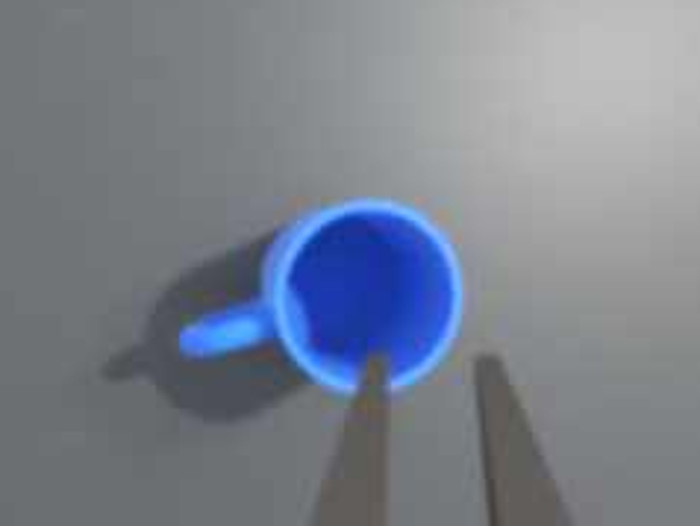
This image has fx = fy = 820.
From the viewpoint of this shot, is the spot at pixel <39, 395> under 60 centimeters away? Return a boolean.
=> True
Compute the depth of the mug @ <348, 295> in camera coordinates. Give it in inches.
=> 15.4
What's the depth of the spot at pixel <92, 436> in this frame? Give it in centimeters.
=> 38.0
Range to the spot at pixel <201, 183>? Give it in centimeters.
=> 38.3
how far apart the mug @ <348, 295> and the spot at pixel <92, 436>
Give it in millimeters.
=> 126
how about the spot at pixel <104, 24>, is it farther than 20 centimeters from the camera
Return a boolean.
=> True
